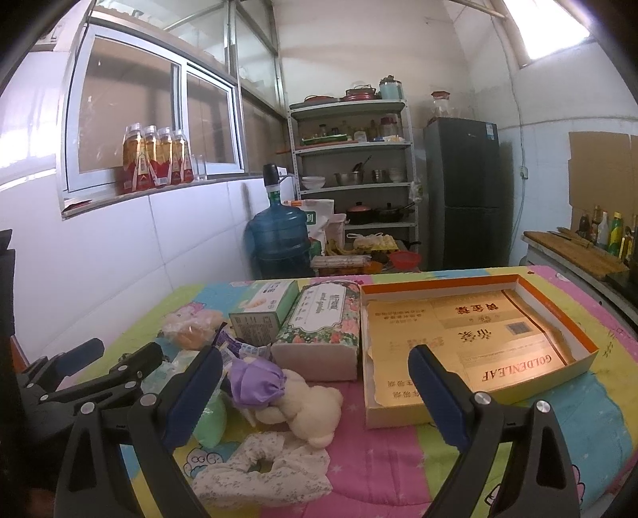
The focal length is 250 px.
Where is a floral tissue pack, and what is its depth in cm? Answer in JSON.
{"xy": [323, 326], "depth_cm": 24.2}
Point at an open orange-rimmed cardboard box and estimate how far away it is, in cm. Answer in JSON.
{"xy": [471, 338], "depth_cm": 25.3}
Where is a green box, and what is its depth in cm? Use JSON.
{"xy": [263, 310], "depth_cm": 27.2}
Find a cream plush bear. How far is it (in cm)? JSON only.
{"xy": [307, 406], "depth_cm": 18.1}
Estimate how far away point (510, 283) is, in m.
0.331
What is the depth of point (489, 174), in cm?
144.2
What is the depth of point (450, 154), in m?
1.462
